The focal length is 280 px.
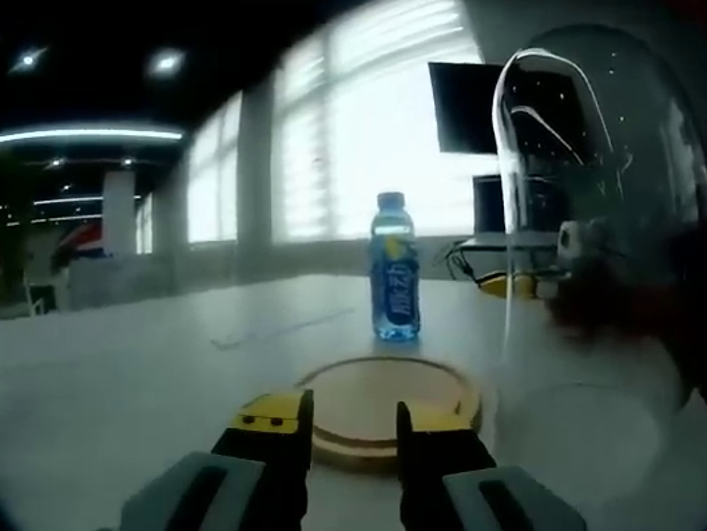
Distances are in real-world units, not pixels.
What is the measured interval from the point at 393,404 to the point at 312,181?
2009 millimetres

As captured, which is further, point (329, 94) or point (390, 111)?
point (329, 94)

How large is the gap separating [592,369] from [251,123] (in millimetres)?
3131

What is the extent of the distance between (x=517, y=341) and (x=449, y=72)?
977mm

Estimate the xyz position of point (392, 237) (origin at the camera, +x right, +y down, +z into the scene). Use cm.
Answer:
(5.3, -3.9, 38.6)

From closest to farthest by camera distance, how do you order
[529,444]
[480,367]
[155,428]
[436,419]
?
[436,419], [529,444], [155,428], [480,367]

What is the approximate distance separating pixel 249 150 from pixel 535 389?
9.768 feet

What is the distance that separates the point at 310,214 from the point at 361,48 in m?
1.358

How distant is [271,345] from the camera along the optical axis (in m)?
0.409

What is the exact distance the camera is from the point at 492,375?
26.0 cm

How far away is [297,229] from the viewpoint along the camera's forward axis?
2176 mm

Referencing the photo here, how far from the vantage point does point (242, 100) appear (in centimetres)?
269.3

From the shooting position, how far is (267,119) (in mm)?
2385

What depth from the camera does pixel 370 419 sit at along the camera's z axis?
0.190m

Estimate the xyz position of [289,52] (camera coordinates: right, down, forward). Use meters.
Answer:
(-0.656, -2.113, 2.180)

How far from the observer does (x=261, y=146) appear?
245.5 centimetres

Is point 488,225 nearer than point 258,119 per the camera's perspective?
Yes

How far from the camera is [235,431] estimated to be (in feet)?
0.251

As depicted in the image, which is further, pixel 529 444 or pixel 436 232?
pixel 436 232

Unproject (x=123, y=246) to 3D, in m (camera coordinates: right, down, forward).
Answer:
(-3.896, -0.351, 3.612)

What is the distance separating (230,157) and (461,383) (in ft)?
10.833

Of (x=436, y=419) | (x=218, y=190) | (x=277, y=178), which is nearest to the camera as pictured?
(x=436, y=419)

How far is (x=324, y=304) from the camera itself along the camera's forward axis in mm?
699
